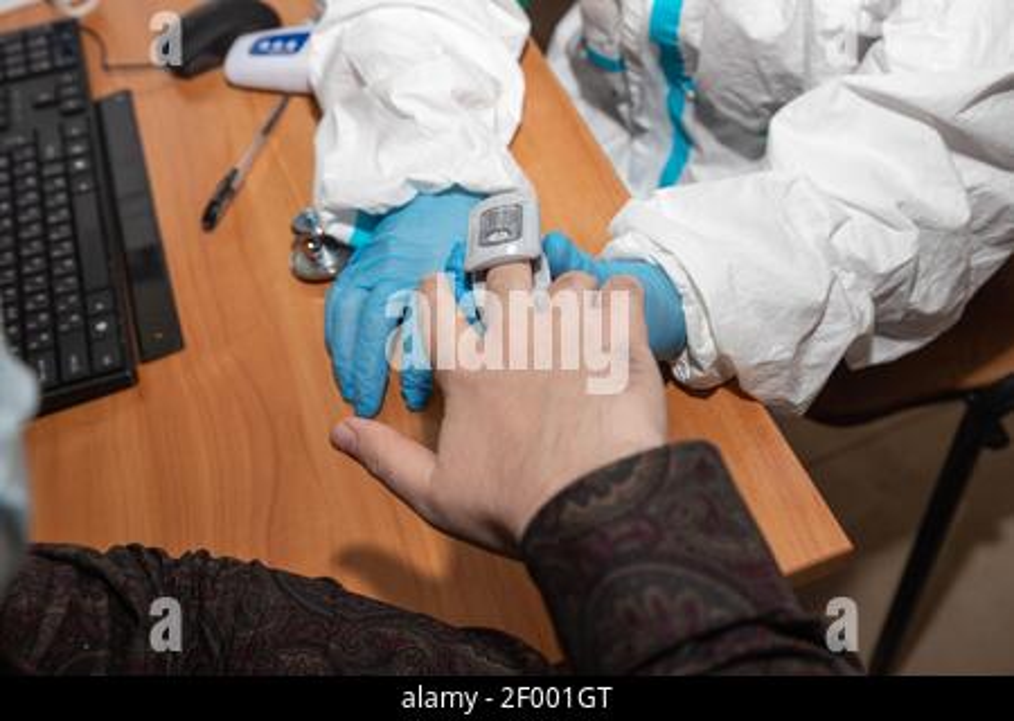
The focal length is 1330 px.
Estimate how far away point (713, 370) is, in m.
0.933
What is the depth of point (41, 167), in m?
1.100
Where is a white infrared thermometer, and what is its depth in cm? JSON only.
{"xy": [271, 59], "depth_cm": 114.0}
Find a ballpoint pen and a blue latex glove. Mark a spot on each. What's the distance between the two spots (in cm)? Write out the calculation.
Ballpoint pen: pixel (239, 170), depth ≈ 109.3 cm
Blue latex glove: pixel (384, 285), depth ≈ 98.2 cm
Gap across the image ≈ 16.3 cm
Depth gap = 109.3 − 98.2 = 11.1 cm
Straight-line distance = √(gap across the image² + depth gap²) = √(16.3² + 11.1²) = 19.7 cm
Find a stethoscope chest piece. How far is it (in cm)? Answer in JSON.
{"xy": [316, 251], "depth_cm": 103.5}
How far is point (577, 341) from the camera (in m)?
0.840
